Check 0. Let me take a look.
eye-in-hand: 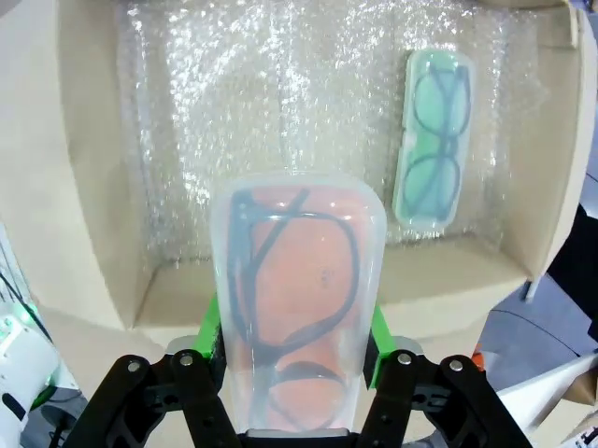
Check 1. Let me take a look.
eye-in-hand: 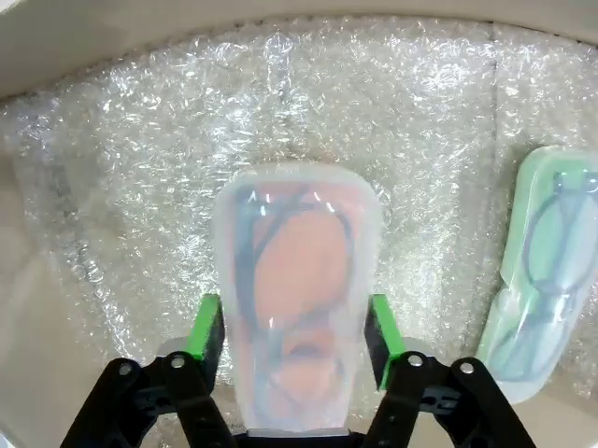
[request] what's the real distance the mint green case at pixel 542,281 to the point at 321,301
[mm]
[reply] 113
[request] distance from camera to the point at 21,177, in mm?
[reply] 116
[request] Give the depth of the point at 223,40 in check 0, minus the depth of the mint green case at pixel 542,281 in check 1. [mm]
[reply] 93
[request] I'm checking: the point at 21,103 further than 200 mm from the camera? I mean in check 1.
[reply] nope
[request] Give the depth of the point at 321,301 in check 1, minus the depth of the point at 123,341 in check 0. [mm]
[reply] -220
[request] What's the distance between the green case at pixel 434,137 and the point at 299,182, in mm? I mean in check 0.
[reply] 193
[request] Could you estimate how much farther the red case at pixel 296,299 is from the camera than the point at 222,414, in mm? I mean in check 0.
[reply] 41
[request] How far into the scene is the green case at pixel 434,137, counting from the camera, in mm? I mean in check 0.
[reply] 259
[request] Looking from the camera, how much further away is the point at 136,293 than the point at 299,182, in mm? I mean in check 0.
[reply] 129
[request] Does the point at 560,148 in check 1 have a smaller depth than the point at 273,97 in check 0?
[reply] yep
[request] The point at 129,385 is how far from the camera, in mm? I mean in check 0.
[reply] 84
